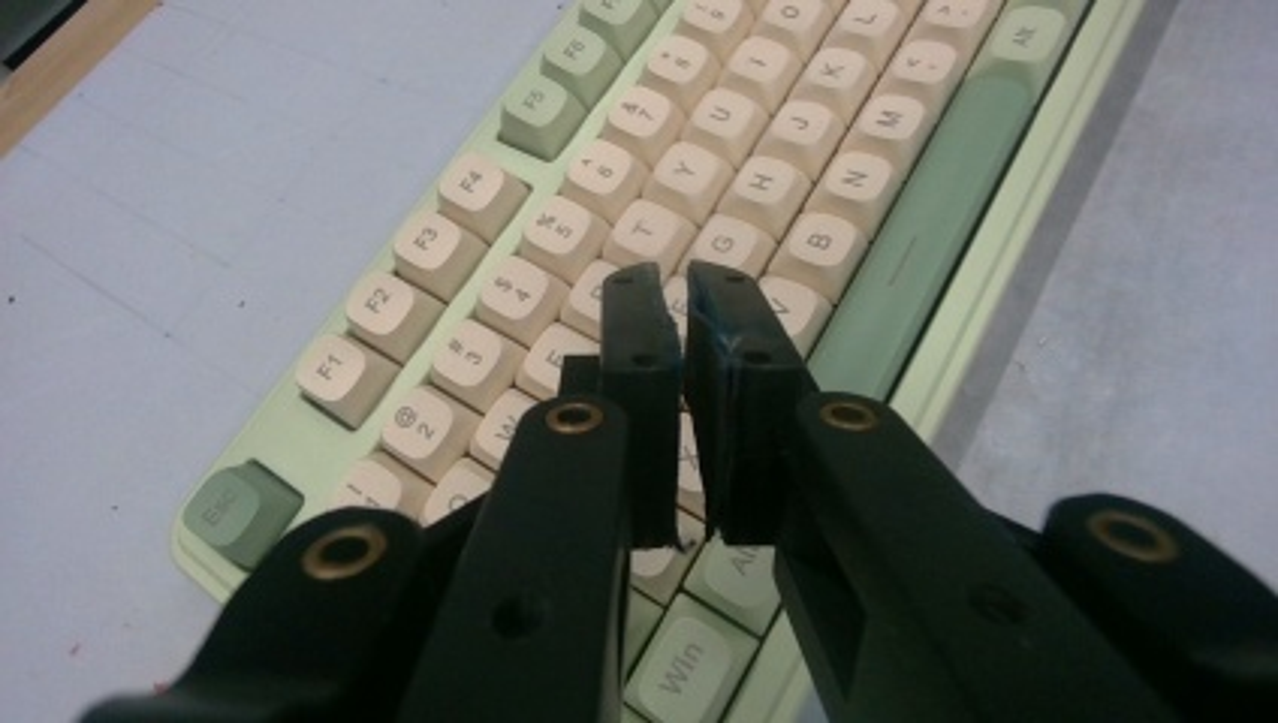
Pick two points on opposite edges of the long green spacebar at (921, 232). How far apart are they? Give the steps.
Real size ≈ 1.7 cm
Opposite edges: (890, 217), (960, 252)
Apparent size = sqrt((960 - 890)^2 + (252 - 217)^2) = 78 px
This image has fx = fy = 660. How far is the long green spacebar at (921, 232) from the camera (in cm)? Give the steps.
Depth = focal length * real size / apparent size = 660 * 1.7 / 78 = 14.4 cm
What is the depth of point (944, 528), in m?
0.060
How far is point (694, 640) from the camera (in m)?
0.120
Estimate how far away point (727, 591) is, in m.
0.122
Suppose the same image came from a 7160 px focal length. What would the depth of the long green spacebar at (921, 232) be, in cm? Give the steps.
Depth = focal length * real size / apparent size = 7160 * 1.7 / 78 = 156.1 cm
